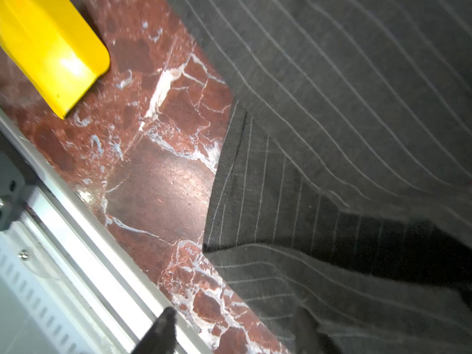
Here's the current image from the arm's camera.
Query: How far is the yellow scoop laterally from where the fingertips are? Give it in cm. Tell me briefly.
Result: Something like 12.9 cm to the left.
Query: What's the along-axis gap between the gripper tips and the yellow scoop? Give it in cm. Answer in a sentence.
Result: It's 12.1 cm.
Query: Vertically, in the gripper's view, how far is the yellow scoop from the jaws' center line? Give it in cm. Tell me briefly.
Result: Just 11.3 cm up.
